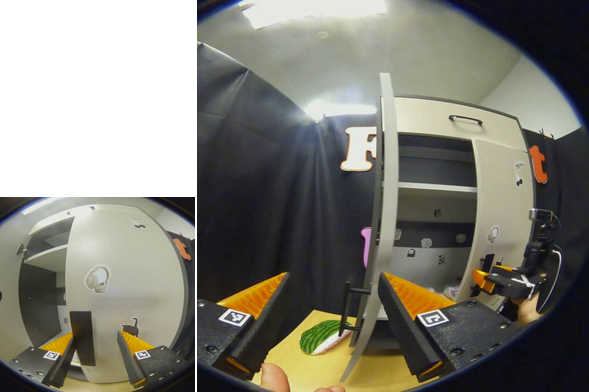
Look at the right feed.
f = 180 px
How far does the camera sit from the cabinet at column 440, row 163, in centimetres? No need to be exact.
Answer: Approximately 72 cm.
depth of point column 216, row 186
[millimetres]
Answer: Somewhere near 293 mm.
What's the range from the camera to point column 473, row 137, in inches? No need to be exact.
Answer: 18 in or so.
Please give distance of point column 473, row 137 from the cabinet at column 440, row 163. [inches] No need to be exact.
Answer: About 10 in apart.
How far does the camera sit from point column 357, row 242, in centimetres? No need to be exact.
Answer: It's 83 cm away.
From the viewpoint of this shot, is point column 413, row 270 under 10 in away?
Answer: No
